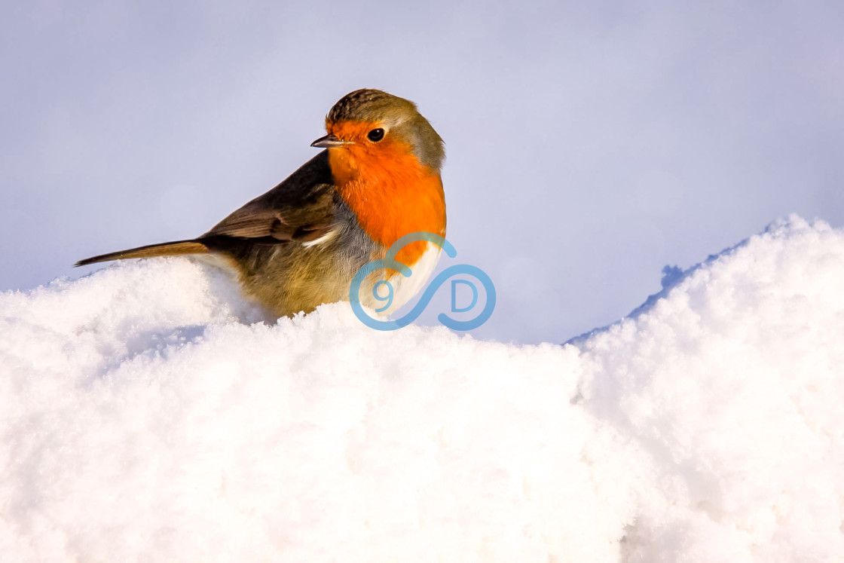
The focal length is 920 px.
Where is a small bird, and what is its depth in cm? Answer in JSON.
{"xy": [334, 212], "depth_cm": 30.3}
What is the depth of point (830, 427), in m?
0.254
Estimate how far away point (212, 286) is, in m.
0.312
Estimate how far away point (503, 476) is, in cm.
23.5
